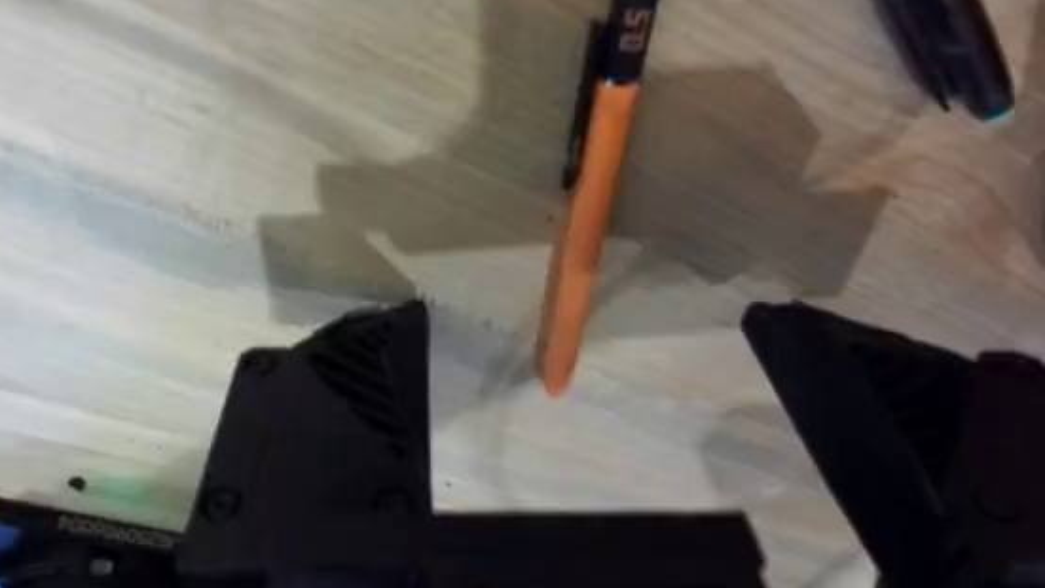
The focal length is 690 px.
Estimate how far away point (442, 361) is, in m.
0.23
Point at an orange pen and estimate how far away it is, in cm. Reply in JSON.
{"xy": [617, 48], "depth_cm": 15.7}
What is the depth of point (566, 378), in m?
0.23
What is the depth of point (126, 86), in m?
0.16
